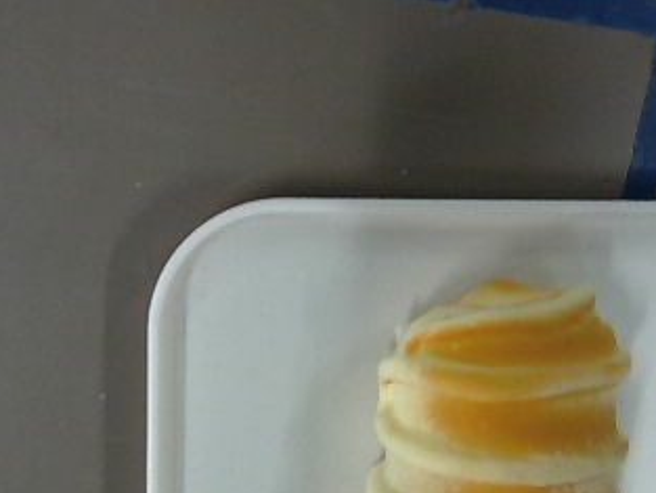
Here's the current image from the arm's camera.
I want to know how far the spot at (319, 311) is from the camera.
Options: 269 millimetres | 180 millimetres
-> 269 millimetres
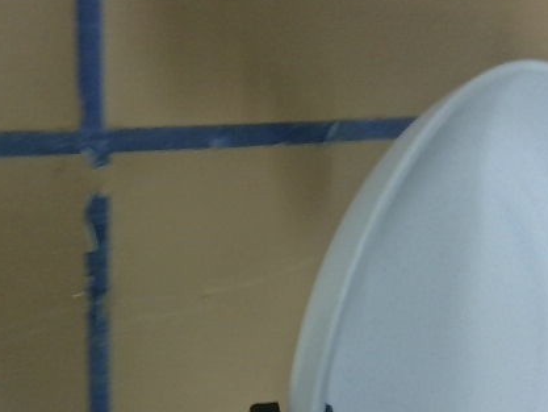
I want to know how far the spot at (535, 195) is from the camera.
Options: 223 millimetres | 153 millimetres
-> 223 millimetres
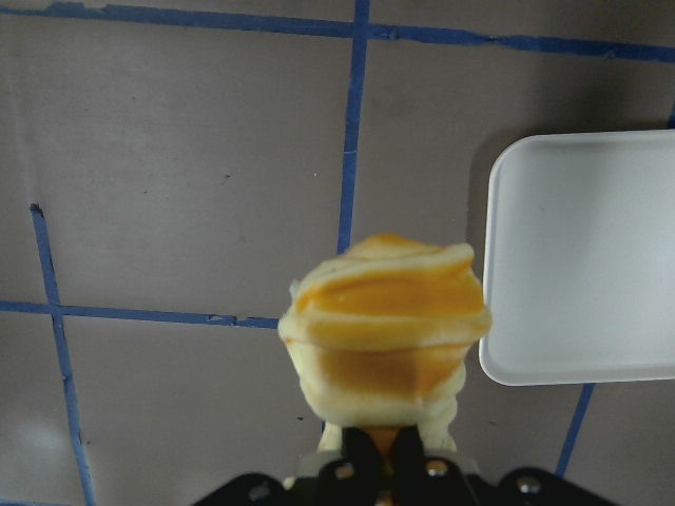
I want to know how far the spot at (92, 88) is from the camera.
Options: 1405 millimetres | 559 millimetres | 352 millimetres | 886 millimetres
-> 352 millimetres
